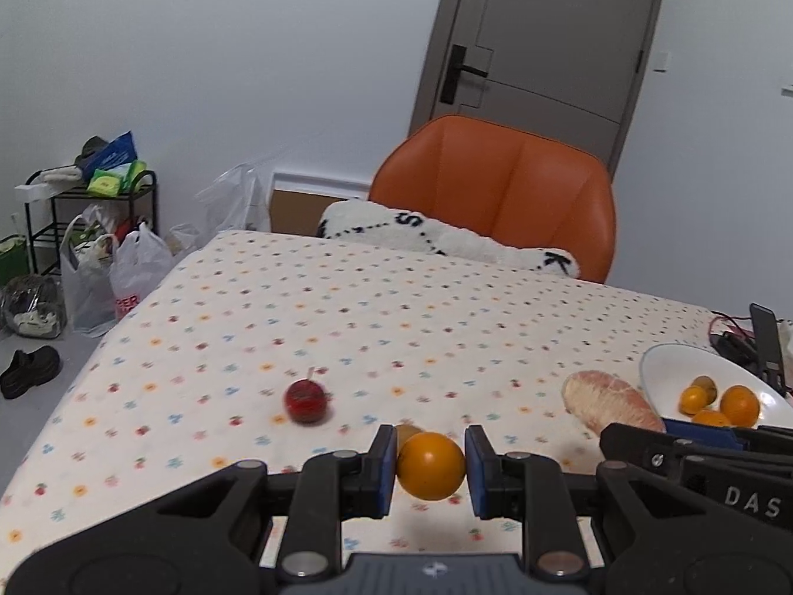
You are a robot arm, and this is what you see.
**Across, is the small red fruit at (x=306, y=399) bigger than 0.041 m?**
no

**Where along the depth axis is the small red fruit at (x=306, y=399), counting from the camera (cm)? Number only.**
24

